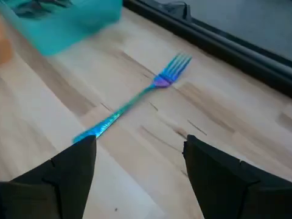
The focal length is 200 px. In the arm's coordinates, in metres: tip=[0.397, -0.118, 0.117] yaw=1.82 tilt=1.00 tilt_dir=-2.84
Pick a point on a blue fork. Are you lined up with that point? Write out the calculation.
Blue fork: pixel (164, 79)
Going straight down, the gripper lands at: (141, 196)
Error right in the image ≈ 0.042 m
Error up in the image ≈ 0.156 m
Image right, in the arm's axes = (cos(yaw), sin(yaw)) = (cos(1.82), sin(1.82)) = (-0.247, 0.969)
Image up, in the arm's axes = (-sin(yaw), cos(yaw)) = (-0.969, -0.247)
Move = error right × image right + error up × image up = 0.042 × (-0.247, 0.969) + 0.156 × (-0.969, -0.247) = (-0.162, 0.002) m
Target = tip + move = (0.397, -0.118) + (-0.162, 0.002) = (0.235, -0.116) m
Length of the move = √((-0.162)² + 0.002²) = 0.162 m
Lined up (within 0.02 m)? 0.162 ≥ 0.02, so no
